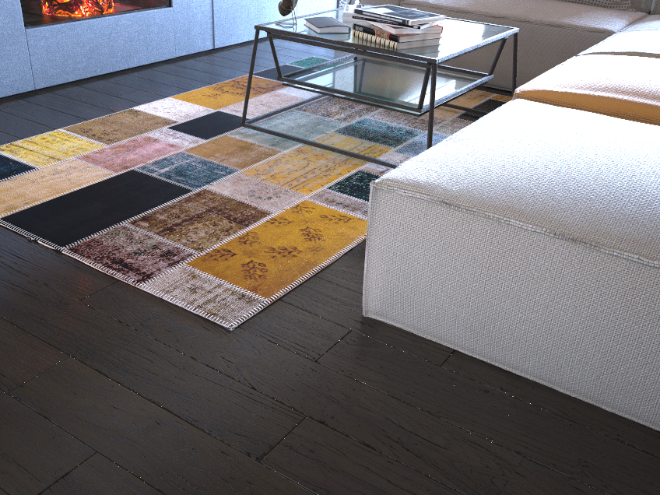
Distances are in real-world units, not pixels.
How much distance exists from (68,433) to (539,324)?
0.93 m

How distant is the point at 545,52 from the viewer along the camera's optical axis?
334cm

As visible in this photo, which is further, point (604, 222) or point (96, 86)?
point (96, 86)

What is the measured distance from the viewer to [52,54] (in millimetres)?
3131

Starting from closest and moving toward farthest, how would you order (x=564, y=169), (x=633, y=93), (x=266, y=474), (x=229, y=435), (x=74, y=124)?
(x=266, y=474) < (x=229, y=435) < (x=564, y=169) < (x=633, y=93) < (x=74, y=124)

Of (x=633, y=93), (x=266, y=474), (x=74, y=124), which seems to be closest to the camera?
(x=266, y=474)

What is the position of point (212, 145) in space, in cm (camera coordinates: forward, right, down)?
(261, -44, -38)

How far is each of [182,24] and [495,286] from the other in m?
2.90

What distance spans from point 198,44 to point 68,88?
0.91m

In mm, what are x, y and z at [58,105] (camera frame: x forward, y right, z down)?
(2975, -1163, -608)

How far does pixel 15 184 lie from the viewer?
2.21 metres

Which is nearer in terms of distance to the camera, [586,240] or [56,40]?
[586,240]

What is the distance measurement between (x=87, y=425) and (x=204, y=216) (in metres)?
0.90

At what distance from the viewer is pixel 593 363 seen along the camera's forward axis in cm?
134

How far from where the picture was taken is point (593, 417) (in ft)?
4.49

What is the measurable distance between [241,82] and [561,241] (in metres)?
2.42

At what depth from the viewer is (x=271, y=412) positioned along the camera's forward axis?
134 centimetres

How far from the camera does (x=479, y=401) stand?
139cm

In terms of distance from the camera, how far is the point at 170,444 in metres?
1.25

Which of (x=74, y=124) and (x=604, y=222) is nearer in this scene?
(x=604, y=222)

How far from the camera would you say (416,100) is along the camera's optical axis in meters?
2.60

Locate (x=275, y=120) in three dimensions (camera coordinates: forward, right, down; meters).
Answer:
(2.91, -0.23, -0.53)

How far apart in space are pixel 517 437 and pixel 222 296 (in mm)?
760
